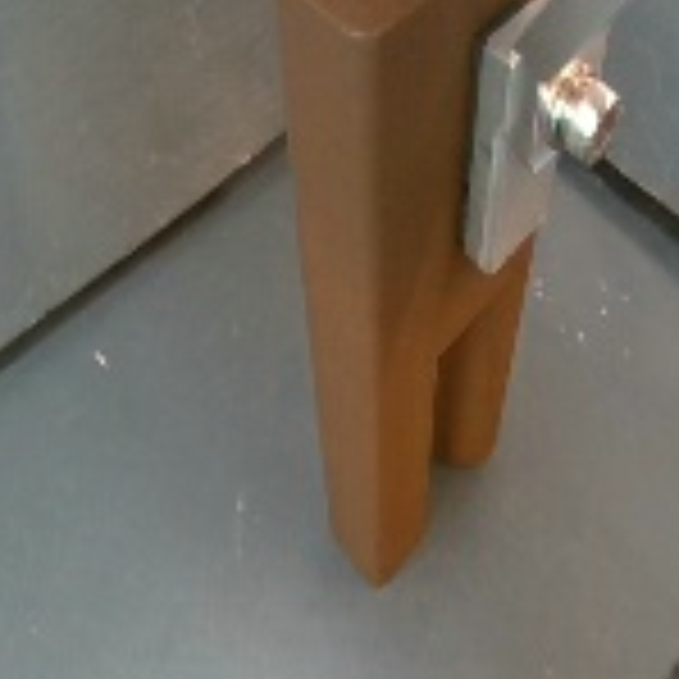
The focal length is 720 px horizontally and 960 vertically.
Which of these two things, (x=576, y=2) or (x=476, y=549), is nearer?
(x=576, y=2)

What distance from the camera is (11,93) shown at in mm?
254

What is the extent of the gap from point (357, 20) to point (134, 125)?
185 millimetres

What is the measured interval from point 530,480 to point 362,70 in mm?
148

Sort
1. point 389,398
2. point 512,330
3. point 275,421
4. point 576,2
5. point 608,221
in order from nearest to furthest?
1. point 576,2
2. point 389,398
3. point 512,330
4. point 275,421
5. point 608,221

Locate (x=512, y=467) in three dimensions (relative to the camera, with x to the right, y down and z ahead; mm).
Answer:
(57, 31, 231)

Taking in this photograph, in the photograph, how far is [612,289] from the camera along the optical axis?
26.0cm

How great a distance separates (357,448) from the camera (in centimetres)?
18.2

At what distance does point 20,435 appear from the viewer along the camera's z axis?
250 millimetres

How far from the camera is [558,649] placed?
20.4 cm

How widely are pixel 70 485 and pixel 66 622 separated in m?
0.04

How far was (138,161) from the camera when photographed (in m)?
0.27

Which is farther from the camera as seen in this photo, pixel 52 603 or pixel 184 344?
pixel 184 344

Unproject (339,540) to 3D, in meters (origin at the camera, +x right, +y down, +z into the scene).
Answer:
(0.000, 0.046, 0.221)

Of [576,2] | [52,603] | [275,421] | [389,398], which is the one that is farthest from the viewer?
[275,421]

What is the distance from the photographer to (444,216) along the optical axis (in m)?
0.14

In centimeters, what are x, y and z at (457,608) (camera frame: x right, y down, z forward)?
(3.6, 6.0, 21.2)

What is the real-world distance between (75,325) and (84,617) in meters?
0.09

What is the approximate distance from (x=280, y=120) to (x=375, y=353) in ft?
0.54

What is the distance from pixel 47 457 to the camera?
0.25m

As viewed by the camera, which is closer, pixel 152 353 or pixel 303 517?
pixel 303 517

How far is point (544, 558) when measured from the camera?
0.22m

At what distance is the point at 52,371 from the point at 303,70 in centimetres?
17.4
